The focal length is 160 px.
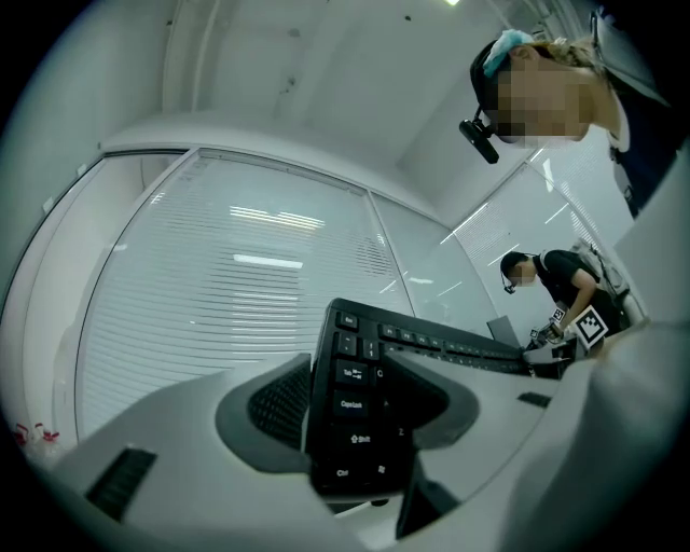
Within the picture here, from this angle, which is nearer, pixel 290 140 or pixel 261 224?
pixel 261 224

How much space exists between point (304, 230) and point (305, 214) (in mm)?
120

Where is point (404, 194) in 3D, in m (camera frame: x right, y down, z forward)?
(0.576, -0.810, 1.472)

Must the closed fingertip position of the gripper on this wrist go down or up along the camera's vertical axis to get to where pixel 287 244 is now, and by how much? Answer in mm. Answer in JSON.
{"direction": "up", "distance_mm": 177}

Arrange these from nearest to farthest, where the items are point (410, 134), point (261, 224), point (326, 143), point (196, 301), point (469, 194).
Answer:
point (196, 301) < point (261, 224) < point (326, 143) < point (469, 194) < point (410, 134)

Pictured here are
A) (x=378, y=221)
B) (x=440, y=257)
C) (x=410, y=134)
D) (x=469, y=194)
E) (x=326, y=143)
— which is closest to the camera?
(x=378, y=221)

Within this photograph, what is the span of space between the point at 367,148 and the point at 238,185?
1904 mm

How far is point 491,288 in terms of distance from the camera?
1.301 m

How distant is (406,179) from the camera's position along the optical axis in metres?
1.903

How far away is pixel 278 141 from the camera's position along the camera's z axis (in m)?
0.989

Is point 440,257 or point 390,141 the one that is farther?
point 390,141

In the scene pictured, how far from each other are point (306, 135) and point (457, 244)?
1.934 metres

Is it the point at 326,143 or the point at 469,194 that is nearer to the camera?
the point at 326,143

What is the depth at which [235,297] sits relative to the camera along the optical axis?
0.421 m

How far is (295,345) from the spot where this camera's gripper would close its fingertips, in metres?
0.386

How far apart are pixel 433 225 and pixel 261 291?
1610 mm

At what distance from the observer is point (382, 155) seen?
197.4 cm

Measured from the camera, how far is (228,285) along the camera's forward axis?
42.6 centimetres

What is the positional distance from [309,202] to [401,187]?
3.990 feet

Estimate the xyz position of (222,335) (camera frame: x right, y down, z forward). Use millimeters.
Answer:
(-326, 158, 353)

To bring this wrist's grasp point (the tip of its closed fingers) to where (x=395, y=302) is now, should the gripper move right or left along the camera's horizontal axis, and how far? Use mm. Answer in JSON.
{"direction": "right", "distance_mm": 206}

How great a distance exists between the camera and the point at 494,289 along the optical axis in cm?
127.3

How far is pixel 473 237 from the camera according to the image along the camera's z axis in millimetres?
1493

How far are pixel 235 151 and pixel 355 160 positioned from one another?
1087 mm

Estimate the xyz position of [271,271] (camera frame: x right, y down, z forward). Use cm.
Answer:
(-25.5, -1.6, 51.9)

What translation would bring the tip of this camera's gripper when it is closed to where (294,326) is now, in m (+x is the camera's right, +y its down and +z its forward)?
(-0.163, 0.097, 0.352)

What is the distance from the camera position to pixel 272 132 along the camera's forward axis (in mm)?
1049
